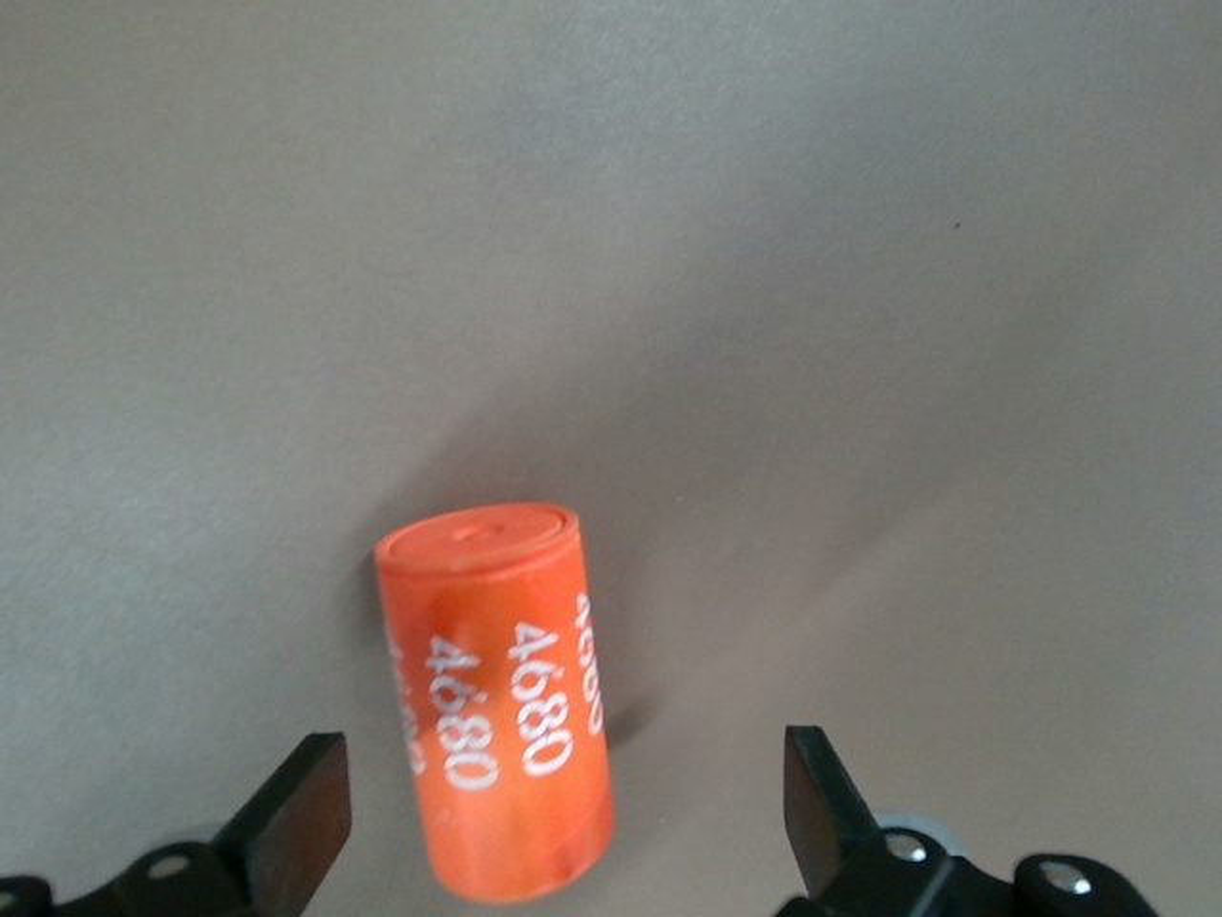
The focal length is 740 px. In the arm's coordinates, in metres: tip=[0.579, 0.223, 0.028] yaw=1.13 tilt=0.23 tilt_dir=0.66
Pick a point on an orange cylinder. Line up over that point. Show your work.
Orange cylinder: at (503, 698)
Where the gripper would land: (570, 746)
Gap right in the image ≈ -0.015 m
Gap up in the image ≈ 0.015 m
Image right, in the arm's axes = (cos(yaw), sin(yaw)) = (cos(1.13), sin(1.13)) = (0.427, 0.904)
Image up, in the arm's axes = (-sin(yaw), cos(yaw)) = (-0.904, 0.427)
Move = gap right × image right + gap up × image up = -0.015 × (0.427, 0.904) + 0.015 × (-0.904, 0.427) = (-0.020, -0.007) m
Target = tip + move = (0.579, 0.223) + (-0.020, -0.007) = (0.559, 0.216) m
Distance to move = √((-0.020)² + (-0.007)²) = 0.021 m
Already lined up (within 0.02 m)? 0.021 ≥ 0.02, so no
